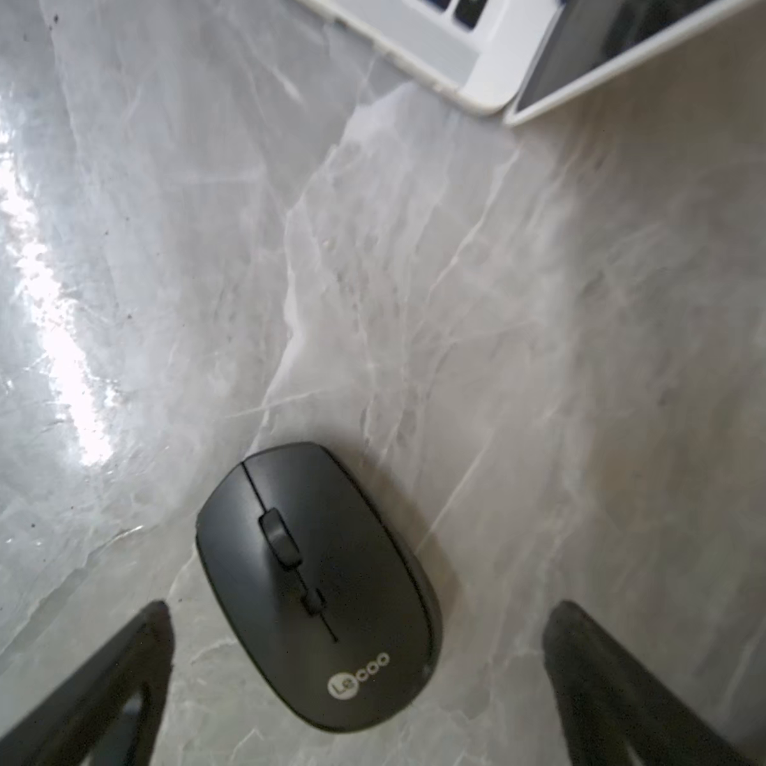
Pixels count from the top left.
Left or right of the claw is the laptop?

right

Determine whether the black mouse is within 1.6 centimetres of the end-effector fingertips.

No.

Teleop check — nudging the hand 4 centimetres forward, would it still be short of the laptop?

Yes.

